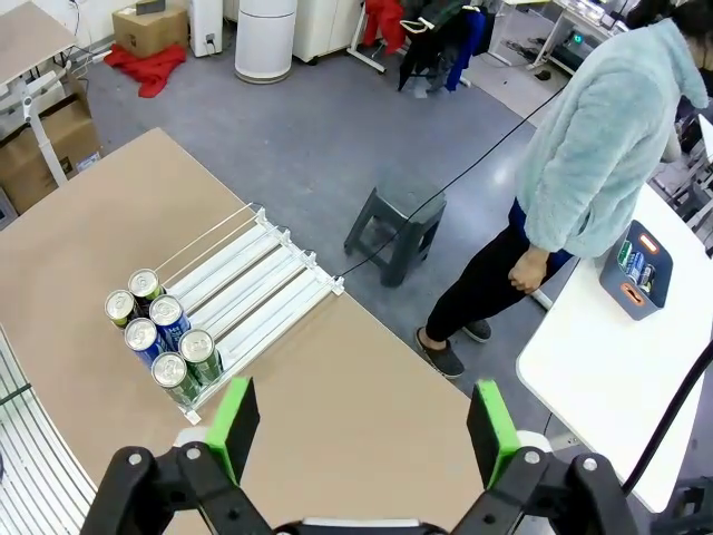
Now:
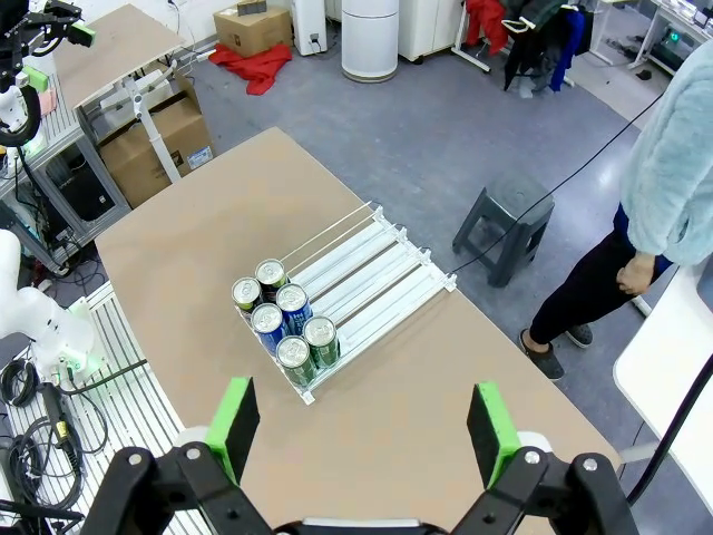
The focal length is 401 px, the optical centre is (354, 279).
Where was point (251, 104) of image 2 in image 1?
[142, 107]
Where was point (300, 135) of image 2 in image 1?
[189, 138]
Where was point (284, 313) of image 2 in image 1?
[159, 328]
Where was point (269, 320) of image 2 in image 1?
[143, 336]
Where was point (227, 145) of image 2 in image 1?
[113, 148]
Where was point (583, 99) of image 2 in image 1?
[478, 98]
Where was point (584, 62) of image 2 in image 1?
[482, 63]
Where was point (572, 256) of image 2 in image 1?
[466, 253]
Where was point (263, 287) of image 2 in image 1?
[137, 299]
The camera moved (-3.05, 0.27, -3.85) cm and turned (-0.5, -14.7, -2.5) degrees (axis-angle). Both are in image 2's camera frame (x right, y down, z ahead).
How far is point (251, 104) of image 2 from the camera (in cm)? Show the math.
Same point in image 1: (142, 107)
Lens distortion: too large to triangulate
Depth by eye ≈ 248.2 cm
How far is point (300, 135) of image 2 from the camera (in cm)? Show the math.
Same point in image 1: (189, 138)
Lens distortion: too large to triangulate
Depth by eye ≈ 229.5 cm
